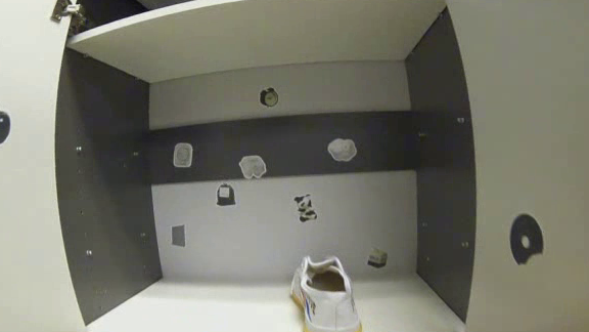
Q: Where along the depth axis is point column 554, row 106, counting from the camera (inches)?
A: 6.4
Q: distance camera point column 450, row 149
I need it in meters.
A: 0.387
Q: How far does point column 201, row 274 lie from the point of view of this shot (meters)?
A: 0.569
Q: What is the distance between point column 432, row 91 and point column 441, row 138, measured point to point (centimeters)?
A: 8.2
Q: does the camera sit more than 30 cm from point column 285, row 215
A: Yes
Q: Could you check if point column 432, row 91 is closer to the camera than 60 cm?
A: Yes
